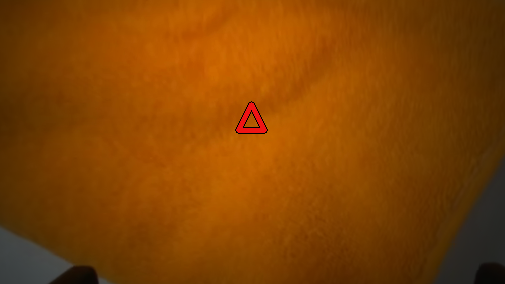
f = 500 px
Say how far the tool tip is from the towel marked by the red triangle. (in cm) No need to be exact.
approx. 8 cm
